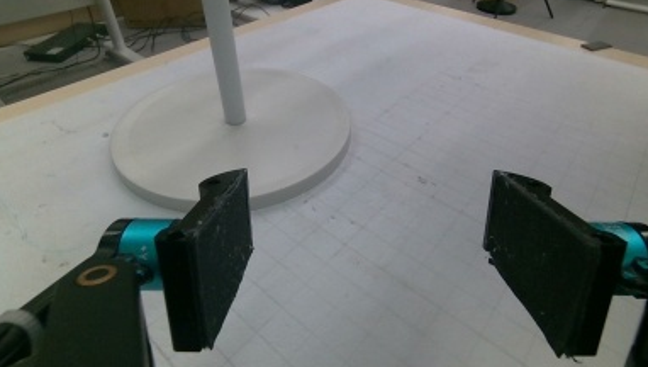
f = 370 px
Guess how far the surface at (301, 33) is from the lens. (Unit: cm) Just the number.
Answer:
52.3
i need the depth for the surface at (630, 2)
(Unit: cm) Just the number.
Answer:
263.2
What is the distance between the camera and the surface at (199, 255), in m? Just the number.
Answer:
0.072
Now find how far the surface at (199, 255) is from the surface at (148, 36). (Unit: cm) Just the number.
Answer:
240.6
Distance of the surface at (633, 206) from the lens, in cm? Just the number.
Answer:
27.6
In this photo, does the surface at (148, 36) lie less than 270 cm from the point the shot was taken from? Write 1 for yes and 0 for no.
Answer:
1
